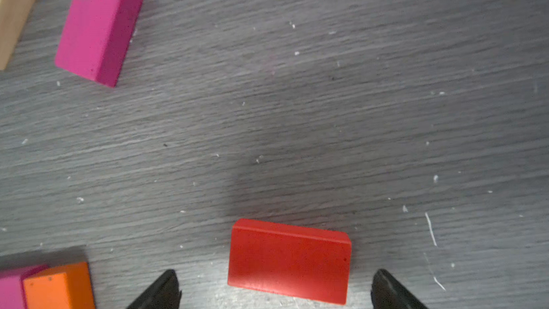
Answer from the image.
Left/right offset of the red block at (292, 260) with respect to the end effector?
Right 5 mm
What is the depth value of the red block at (292, 260)?
Approx. 110 mm
